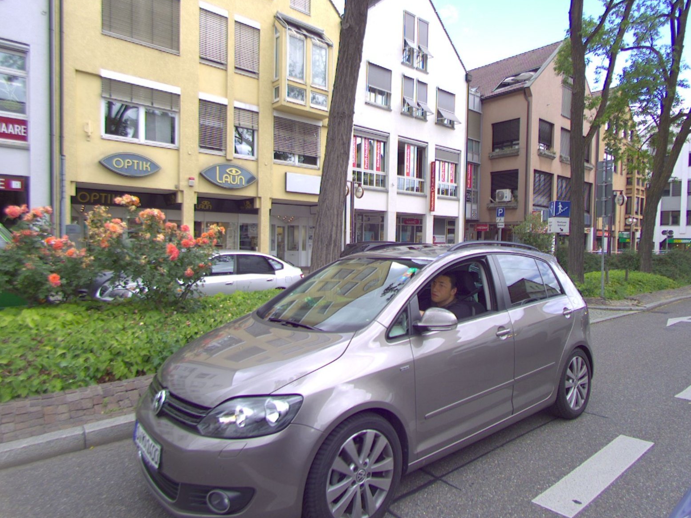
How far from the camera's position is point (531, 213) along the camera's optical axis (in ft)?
84.9

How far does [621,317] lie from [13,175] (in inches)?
690

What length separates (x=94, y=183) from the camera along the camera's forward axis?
15.4 metres

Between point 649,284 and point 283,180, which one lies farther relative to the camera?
point 283,180

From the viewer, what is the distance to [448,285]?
3539 millimetres

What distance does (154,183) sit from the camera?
53.5ft

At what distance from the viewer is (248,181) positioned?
18.4 meters

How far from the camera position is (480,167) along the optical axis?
30.6m

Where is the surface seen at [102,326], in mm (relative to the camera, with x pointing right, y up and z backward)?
(-2649, -713, -4959)

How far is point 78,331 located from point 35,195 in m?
11.7

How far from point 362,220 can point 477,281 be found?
22443 mm

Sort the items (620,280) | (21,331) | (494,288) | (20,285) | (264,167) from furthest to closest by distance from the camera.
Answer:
1. (264,167)
2. (620,280)
3. (20,285)
4. (21,331)
5. (494,288)

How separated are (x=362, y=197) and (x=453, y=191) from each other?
7863 millimetres

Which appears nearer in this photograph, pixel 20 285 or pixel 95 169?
pixel 20 285

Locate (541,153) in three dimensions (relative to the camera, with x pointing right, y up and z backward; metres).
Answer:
(12.88, 6.69, -28.36)

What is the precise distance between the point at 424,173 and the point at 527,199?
24.8 feet

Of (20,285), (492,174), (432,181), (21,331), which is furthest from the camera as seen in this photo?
(492,174)

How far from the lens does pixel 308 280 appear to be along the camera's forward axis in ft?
12.9

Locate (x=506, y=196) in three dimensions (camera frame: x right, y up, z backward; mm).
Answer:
(10798, 3997, -29038)

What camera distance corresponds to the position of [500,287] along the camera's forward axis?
3.46 metres

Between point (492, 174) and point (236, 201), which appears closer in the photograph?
point (236, 201)

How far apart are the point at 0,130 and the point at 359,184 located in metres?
14.1

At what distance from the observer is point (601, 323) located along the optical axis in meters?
9.04
